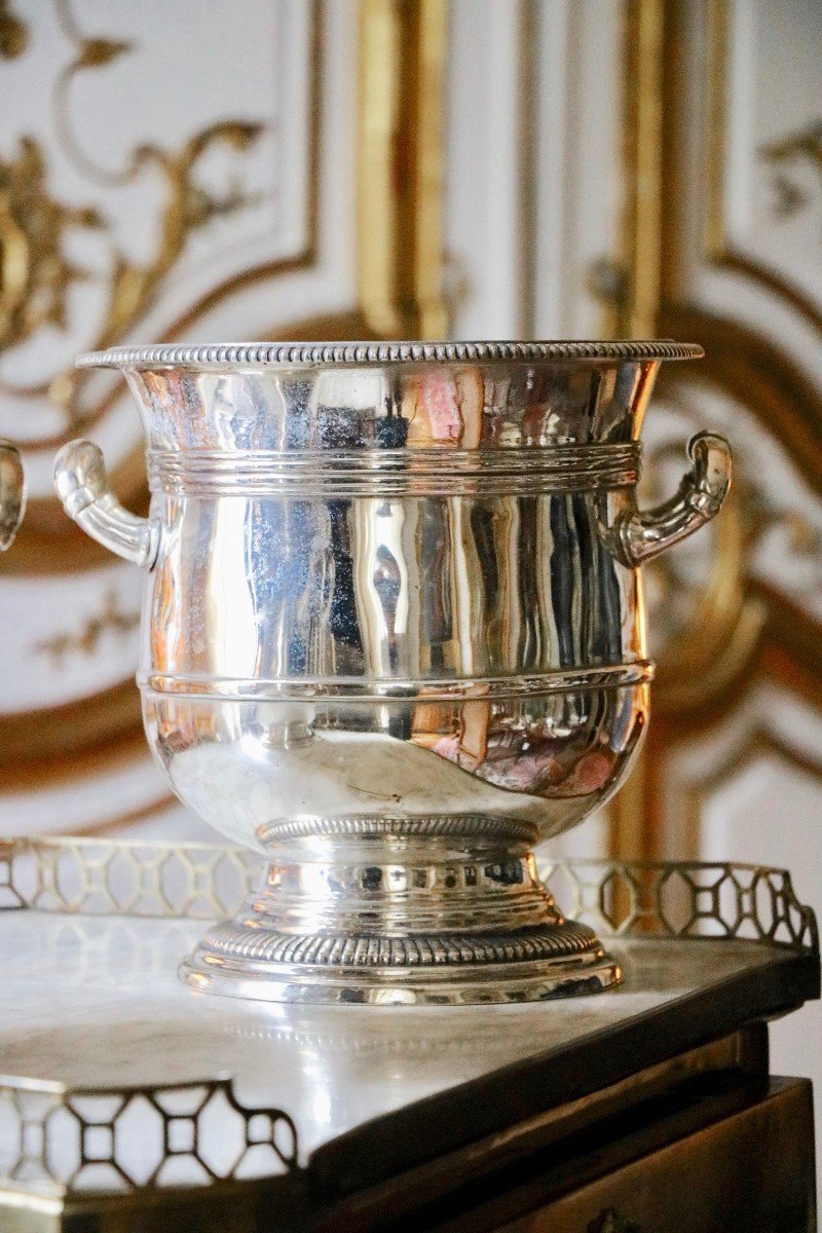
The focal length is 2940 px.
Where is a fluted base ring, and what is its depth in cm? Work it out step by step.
Position in the image: (399, 919)
Edge pixels: (214, 926), (594, 933)
Size in the image = sqrt((594 - 214)^2 + (933 - 926)^2) = 380 px
Actual size: about 13.1 cm
Depth = focal length * actual size / size in the image = 2940 * 13.1 / 380 = 101.4 cm
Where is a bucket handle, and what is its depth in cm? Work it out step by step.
Position in the image: (680, 507)
Edge pixels: (623, 562), (730, 446)
Size in the image = sqrt((730 - 623)^2 + (562 - 446)^2) = 158 px
Actual size: about 5.6 cm
Depth = focal length * actual size / size in the image = 2940 * 5.6 / 158 = 104.2 cm
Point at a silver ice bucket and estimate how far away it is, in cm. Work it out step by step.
Position in the image: (396, 642)
Edge pixels: (386, 346), (406, 998)
Size in the image = sqrt((406 - 386)^2 + (998 - 346)^2) = 652 px
Actual size: about 22.1 cm
Depth = focal length * actual size / size in the image = 2940 * 22.1 / 652 = 99.7 cm
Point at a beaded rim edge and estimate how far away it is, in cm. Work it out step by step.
Position in the image: (387, 353)
Edge pixels: (76, 364), (703, 353)
Size in the image = sqrt((703 - 76)^2 + (364 - 353)^2) = 627 px
Actual size: about 20.7 cm
Depth = focal length * actual size / size in the image = 2940 * 20.7 / 627 = 97.1 cm
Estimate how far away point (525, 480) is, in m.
0.994
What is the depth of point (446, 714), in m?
0.983
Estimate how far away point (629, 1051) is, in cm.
96.3
